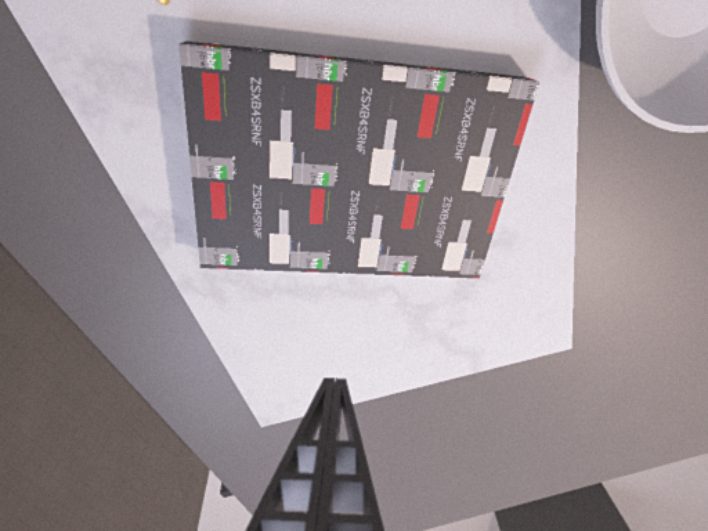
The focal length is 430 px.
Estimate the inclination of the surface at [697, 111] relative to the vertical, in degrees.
33

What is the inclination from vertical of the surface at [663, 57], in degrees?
61

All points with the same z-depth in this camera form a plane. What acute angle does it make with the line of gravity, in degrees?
58

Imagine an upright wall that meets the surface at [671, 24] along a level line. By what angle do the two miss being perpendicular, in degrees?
0

